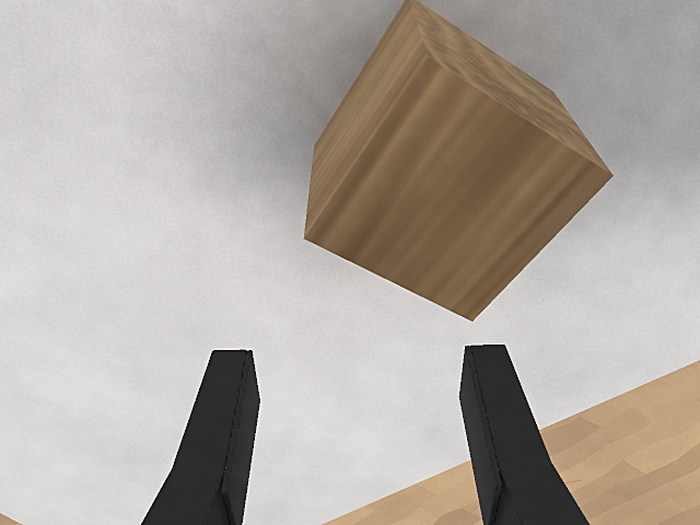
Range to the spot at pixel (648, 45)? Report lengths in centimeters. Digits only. 16.3
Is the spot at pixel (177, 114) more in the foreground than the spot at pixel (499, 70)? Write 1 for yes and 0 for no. 0
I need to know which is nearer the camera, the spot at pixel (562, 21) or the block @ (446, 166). block @ (446, 166)
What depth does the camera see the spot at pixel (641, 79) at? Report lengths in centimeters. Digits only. 16.8
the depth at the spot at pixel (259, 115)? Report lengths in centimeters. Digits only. 17.4
